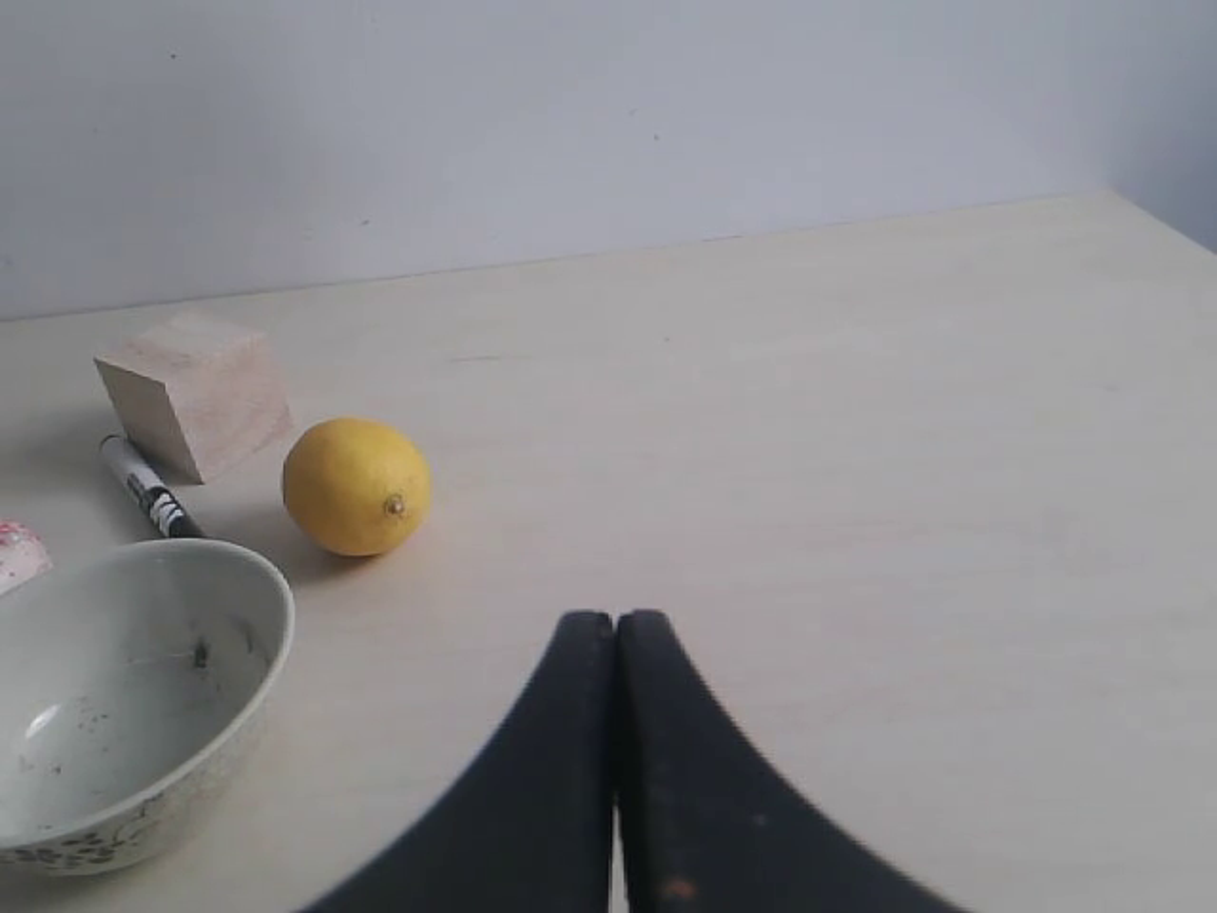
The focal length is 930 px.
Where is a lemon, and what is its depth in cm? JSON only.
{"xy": [356, 476], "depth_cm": 38.9}
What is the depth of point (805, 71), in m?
0.642
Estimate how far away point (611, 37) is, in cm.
62.3
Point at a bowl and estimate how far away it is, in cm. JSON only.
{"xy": [141, 655], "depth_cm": 36.1}
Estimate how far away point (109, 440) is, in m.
0.517
